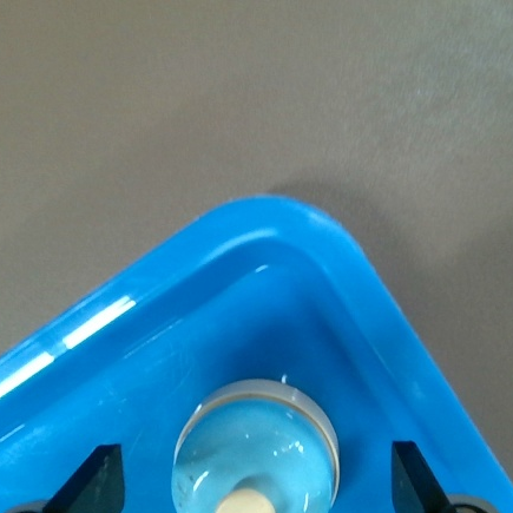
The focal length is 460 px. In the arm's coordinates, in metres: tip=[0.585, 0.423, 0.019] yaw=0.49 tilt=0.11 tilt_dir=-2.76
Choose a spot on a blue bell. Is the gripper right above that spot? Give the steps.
Blue bell: pixel (257, 475)
Where the gripper would land: (256, 451)
Error right in the image ≈ 0.002 m
Error up in the image ≈ -0.003 m
Image right, in the arm's axes = (cos(yaw), sin(yaw)) = (cos(0.49), sin(0.49)) = (0.882, 0.471)
Image up, in the arm's axes = (-sin(yaw), cos(yaw)) = (-0.471, 0.882)
Move = error right × image right + error up × image up = 0.002 × (0.882, 0.471) + (-0.003) × (-0.471, 0.882) = (0.003, -0.002) m
Target = tip + move = (0.585, 0.423) + (0.003, -0.002) = (0.588, 0.421) m
Length of the move = √(0.003² + (-0.002)²) = 0.004 m
Lined up (within 0.02 m)? 0.004 < 0.02, so yes
